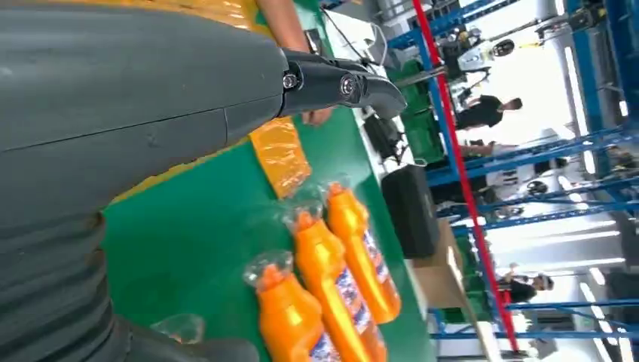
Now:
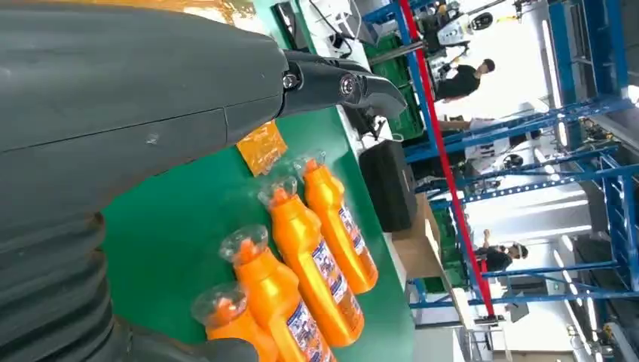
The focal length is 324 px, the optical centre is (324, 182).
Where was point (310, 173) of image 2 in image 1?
[334, 197]
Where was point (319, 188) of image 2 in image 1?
[343, 212]
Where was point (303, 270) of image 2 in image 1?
[326, 298]
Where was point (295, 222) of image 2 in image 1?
[319, 248]
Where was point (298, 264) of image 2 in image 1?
[322, 291]
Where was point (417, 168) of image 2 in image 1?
[436, 192]
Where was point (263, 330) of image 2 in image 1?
[285, 361]
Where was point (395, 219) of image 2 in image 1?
[417, 243]
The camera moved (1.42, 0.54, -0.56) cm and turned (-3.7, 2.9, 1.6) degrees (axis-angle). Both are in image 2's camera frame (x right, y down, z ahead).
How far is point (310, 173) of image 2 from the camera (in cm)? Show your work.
Match in image 1: (334, 197)
Lens distortion: small
Corrected for the turn = (334, 197) rotated by (3.7, -2.9, -1.6) degrees = (318, 176)
Parallax in x = 318 - 310 = 8 px, too small to triangulate
Depth ~ 59.5 cm
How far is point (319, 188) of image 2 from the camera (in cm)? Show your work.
Match in image 1: (343, 212)
Lens distortion: small
Corrected for the turn = (343, 212) rotated by (3.7, -2.9, -1.6) degrees = (327, 191)
Parallax in x = 327 - 319 = 8 px, too small to triangulate
Depth ~ 58.9 cm
